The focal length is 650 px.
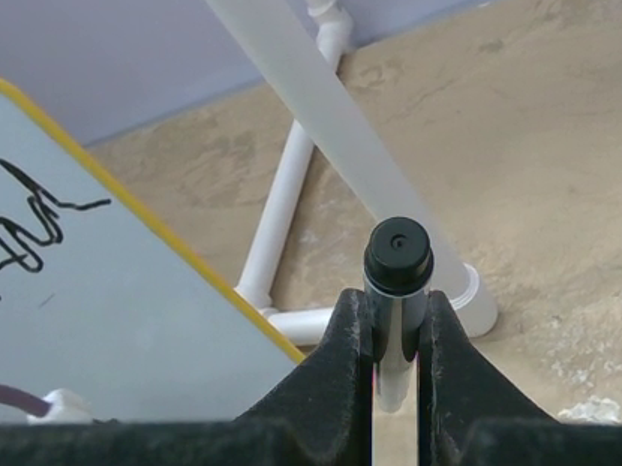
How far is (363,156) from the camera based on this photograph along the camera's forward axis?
0.301 m

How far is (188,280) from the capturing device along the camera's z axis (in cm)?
37.6

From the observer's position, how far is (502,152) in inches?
19.43

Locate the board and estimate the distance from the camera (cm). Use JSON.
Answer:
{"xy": [102, 300], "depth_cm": 37.0}

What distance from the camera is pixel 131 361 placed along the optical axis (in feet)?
1.257

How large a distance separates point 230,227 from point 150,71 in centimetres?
29.7

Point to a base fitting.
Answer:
(462, 300)

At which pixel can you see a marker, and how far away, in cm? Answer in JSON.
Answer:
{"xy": [397, 264], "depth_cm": 9.7}

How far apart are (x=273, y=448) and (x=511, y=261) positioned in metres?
0.421

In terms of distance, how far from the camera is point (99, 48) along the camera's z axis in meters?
0.810

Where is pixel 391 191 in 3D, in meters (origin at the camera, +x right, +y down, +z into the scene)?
(0.040, -0.021, 0.317)

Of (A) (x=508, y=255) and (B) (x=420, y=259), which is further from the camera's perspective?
(A) (x=508, y=255)

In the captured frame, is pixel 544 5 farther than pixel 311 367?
Yes

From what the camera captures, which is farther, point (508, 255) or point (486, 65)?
point (486, 65)

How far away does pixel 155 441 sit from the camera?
3.6 cm

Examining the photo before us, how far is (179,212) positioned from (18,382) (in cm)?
33.4

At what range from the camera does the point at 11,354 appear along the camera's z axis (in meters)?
0.370

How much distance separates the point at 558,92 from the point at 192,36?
0.441 m

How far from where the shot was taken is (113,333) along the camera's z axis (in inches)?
14.81

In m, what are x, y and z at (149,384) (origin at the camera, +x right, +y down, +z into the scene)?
(-0.091, 0.087, 0.389)
